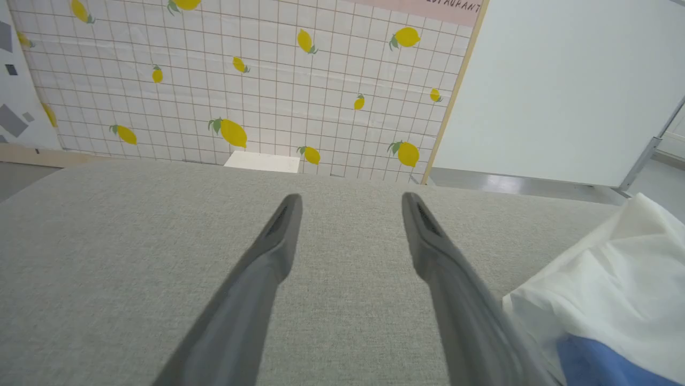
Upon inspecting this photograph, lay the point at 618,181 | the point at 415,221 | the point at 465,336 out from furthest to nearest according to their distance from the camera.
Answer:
the point at 618,181 → the point at 415,221 → the point at 465,336

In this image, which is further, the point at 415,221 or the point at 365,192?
the point at 365,192

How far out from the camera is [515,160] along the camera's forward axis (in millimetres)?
1163

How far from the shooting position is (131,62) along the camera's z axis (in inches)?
28.45

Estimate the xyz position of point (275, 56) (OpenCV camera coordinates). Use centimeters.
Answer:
(-18.2, -36.1, 74.0)

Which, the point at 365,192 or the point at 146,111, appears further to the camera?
the point at 146,111

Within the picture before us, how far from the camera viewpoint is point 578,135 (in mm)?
1108

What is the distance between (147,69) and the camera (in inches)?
28.96

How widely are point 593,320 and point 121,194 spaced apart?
45.3 cm

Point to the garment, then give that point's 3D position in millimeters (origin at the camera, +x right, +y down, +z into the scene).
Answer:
(604, 283), at (192, 73, 178)

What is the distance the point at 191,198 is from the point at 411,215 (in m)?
0.29

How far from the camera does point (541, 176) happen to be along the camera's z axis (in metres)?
1.22

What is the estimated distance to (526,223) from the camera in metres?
0.36

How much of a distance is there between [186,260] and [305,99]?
66.7 cm

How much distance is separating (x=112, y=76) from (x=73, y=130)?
0.26 m

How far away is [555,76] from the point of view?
97.0 centimetres

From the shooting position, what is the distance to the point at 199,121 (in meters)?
0.83

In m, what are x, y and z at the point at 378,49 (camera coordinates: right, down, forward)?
(0.111, -0.385, 0.744)
